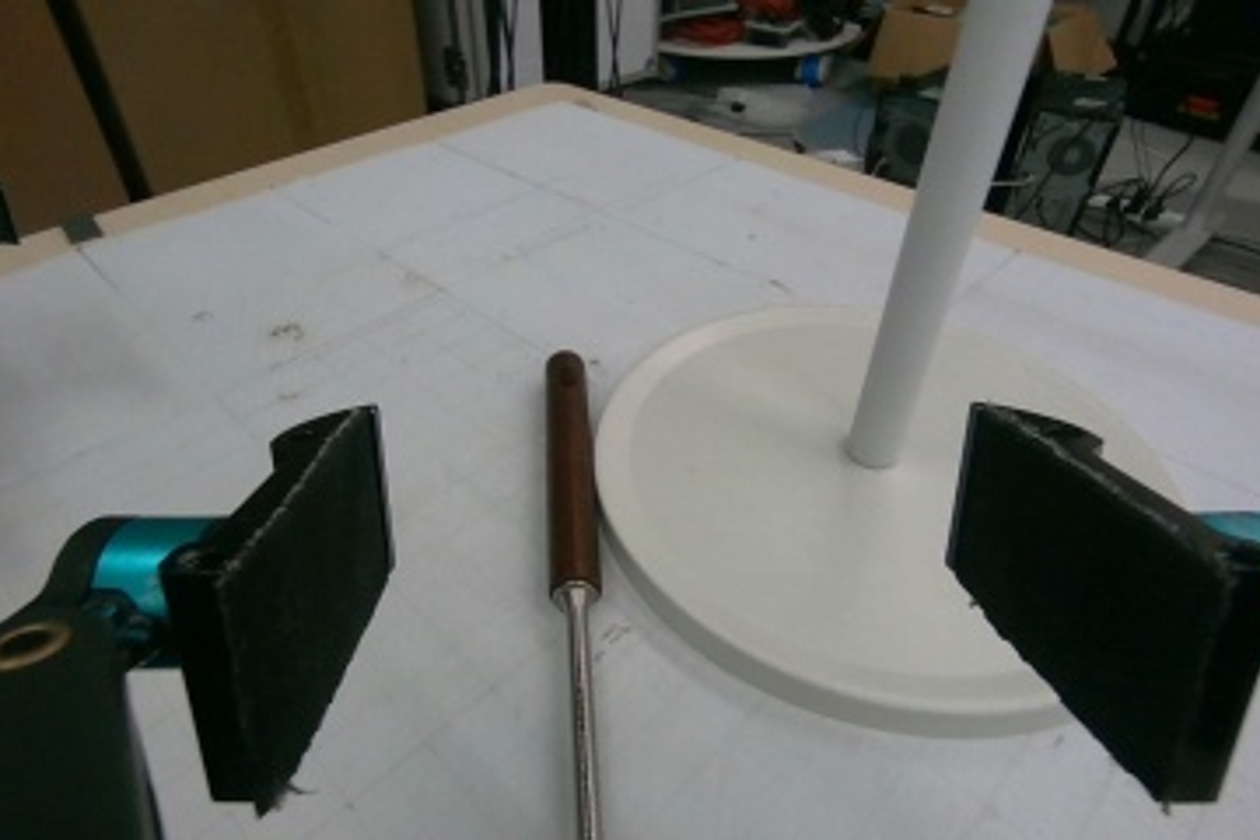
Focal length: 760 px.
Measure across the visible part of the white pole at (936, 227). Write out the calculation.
Actual size ≈ 1.8 cm
Edges: (911, 220), (972, 238)
Size in pixels = √((972 - 911)² + (238 - 220)²) = 64 px
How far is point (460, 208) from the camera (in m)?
0.492
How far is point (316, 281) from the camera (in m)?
0.420
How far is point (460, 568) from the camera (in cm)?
26.1
